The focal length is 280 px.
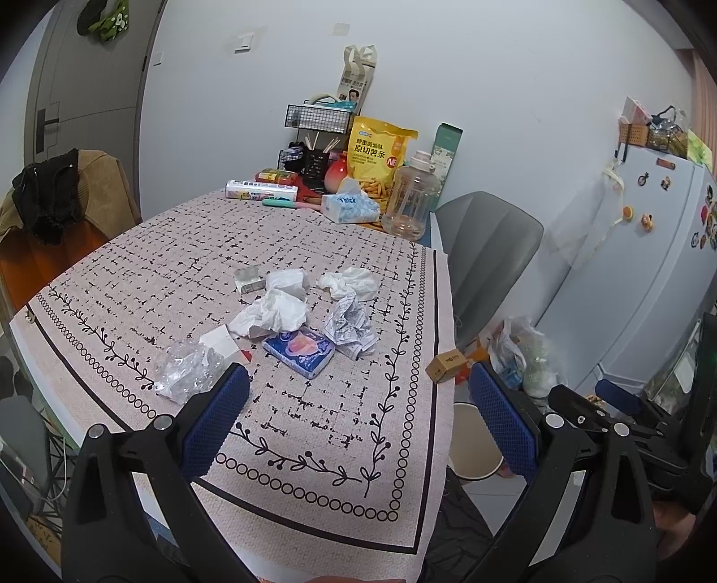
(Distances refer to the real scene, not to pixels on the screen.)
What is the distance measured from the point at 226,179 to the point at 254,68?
1.936ft

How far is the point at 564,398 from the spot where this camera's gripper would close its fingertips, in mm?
147

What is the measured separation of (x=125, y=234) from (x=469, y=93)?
3.922ft

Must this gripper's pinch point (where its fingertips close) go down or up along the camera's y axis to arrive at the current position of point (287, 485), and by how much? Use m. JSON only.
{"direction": "down", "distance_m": 0.137}

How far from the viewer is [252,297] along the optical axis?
15.02 inches

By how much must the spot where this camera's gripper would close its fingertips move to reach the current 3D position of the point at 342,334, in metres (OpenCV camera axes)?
(-0.018, 0.020, 0.188)

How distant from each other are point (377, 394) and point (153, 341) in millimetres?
280

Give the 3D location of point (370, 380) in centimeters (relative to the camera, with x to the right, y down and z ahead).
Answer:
(1.5, 11.0, 31.3)

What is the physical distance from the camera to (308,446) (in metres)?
0.226

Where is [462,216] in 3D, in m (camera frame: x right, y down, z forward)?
(0.403, -0.274, 0.987)

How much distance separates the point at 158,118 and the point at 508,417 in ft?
6.383

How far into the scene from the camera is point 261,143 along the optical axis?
1108mm

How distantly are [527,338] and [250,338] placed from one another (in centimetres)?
112.2

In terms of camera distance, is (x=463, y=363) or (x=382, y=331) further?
(x=382, y=331)

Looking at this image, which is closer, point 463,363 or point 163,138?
point 463,363

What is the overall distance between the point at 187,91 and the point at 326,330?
159.3 centimetres

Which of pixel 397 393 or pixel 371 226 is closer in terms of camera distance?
pixel 397 393

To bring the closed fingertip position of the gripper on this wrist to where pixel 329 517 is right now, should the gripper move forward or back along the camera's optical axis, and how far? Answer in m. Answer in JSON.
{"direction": "forward", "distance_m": 0.041}

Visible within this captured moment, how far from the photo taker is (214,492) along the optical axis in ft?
0.526

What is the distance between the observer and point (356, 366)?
327 mm

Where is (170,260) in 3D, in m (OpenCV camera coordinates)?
(-0.322, -0.046, 0.394)

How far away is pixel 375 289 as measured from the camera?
0.431m

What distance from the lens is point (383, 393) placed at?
0.991ft

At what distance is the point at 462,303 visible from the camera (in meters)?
0.953

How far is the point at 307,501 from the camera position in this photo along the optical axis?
0.180 meters

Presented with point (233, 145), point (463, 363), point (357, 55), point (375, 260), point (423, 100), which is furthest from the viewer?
point (233, 145)

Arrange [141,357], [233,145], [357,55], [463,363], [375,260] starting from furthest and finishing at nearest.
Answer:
[233,145], [357,55], [375,260], [463,363], [141,357]
